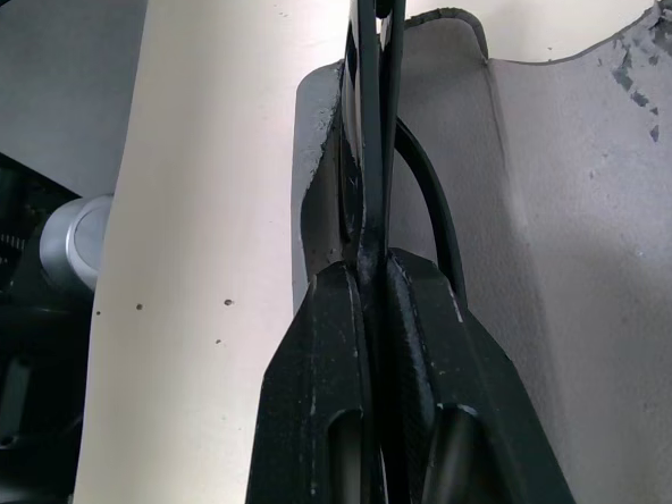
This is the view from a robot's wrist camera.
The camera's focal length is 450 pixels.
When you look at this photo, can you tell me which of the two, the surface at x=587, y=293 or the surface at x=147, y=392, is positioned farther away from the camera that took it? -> surface at x=147, y=392
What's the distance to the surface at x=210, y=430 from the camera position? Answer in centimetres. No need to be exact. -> 14
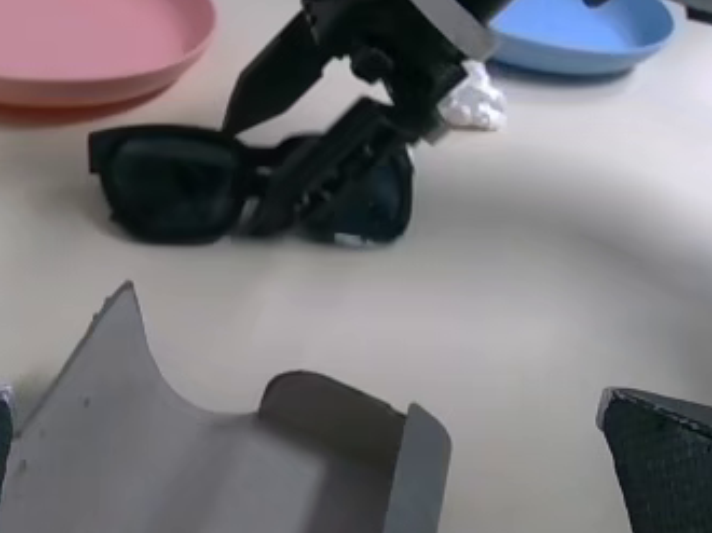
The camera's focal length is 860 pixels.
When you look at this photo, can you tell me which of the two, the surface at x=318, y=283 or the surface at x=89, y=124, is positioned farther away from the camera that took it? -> surface at x=89, y=124
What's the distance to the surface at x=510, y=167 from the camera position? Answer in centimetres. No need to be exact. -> 45
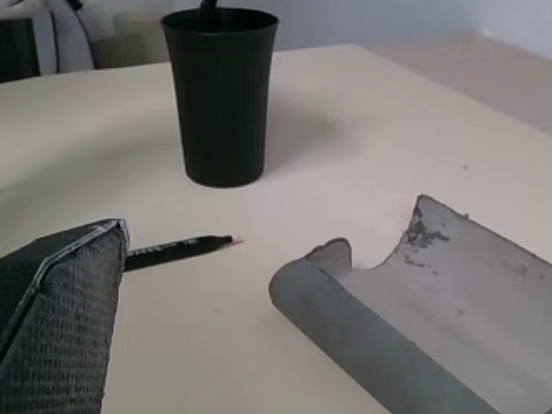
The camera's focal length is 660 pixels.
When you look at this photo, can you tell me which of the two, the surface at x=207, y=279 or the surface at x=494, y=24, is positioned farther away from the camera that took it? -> surface at x=494, y=24
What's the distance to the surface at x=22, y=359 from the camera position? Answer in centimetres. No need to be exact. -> 7
